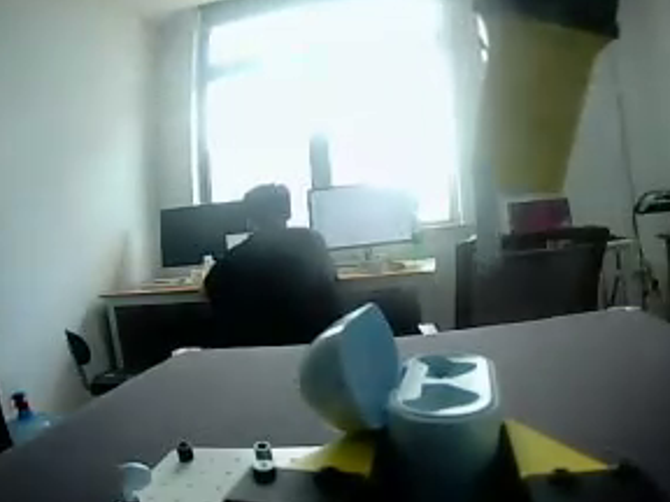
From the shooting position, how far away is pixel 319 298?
1.727 metres

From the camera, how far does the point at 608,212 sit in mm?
2495

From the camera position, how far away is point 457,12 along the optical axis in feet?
8.575

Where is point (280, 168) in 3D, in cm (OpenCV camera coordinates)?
(-33.3, -48.3, 287.3)

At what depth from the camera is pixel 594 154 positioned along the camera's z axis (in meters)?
2.510

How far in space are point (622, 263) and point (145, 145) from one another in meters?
2.881

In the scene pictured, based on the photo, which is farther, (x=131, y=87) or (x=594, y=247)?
(x=131, y=87)

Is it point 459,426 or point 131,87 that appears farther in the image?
point 131,87

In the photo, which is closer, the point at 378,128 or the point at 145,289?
the point at 145,289

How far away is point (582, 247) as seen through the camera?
47.32 inches

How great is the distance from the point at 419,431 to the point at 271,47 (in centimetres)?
308.5

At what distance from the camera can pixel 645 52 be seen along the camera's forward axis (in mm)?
2334

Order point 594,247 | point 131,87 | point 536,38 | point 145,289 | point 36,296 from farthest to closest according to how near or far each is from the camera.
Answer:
point 131,87 → point 145,289 → point 36,296 → point 594,247 → point 536,38

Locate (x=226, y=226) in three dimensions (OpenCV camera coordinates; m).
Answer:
(-0.579, -0.125, 2.561)

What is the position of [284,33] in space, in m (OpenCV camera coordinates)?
(-0.359, -1.334, 2.834)

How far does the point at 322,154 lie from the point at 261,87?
1.955 feet

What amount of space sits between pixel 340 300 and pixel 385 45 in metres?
1.686

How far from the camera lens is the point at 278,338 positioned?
5.651ft

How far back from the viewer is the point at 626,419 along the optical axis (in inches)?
11.06

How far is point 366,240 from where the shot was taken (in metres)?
2.397

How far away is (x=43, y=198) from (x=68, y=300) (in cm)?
48.8

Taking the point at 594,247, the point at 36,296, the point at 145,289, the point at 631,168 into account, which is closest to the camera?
the point at 594,247

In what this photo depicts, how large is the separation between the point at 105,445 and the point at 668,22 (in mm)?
3106
